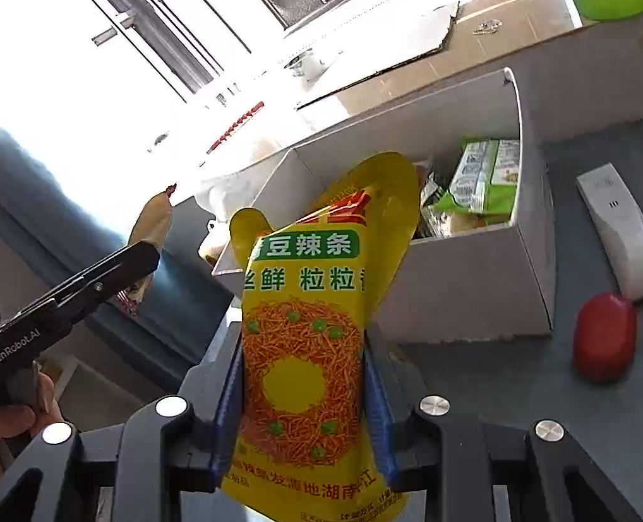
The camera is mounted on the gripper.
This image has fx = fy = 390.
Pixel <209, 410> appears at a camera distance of 0.08 metres.
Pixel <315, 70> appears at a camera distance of 0.68 metres.
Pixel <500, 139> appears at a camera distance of 0.33 metres.
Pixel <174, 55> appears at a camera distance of 0.97 metres.
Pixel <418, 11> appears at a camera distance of 0.59 metres.
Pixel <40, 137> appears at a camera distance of 0.56 metres.
